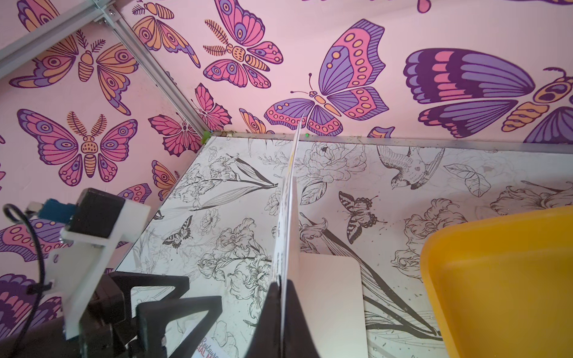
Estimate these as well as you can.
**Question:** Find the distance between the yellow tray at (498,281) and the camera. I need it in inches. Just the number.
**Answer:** 10.1

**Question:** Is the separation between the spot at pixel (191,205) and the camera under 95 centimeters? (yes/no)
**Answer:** yes

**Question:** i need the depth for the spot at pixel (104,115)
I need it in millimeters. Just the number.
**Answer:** 509

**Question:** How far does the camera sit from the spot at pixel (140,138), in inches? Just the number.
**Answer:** 23.1

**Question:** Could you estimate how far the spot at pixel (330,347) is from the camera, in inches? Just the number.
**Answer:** 10.8

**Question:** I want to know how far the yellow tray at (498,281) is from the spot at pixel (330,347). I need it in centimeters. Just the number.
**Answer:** 21.7

